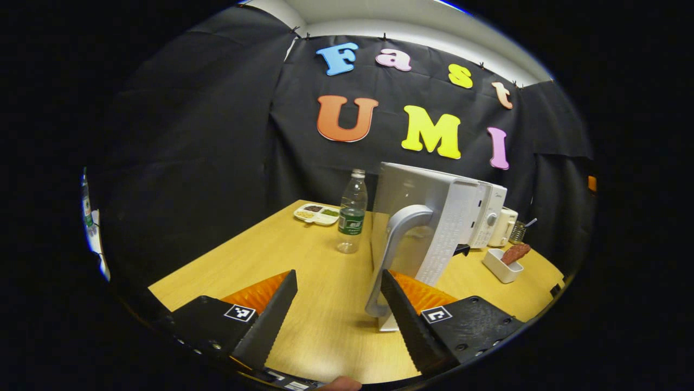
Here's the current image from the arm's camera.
Say the depth of the door at (434, 217).
~4.6 inches
Along the viewing direction, how far away is the spot at (394, 106)?
~29.6 inches
Does the spot at (203, 188) appear closer to the camera than the spot at (410, 119) in this picture? (Y/N)
Y
Depth to the spot at (423, 228), please.
~5.1 inches
Along the viewing direction, how far away is the spot at (349, 254)?
~15.2 inches
Who's farther from the camera here, the spot at (457, 229) or the spot at (348, 263)?
the spot at (348, 263)
How far apart are the door at (434, 217) and the spot at (423, 228) in real space, point to point?
~0.7 inches
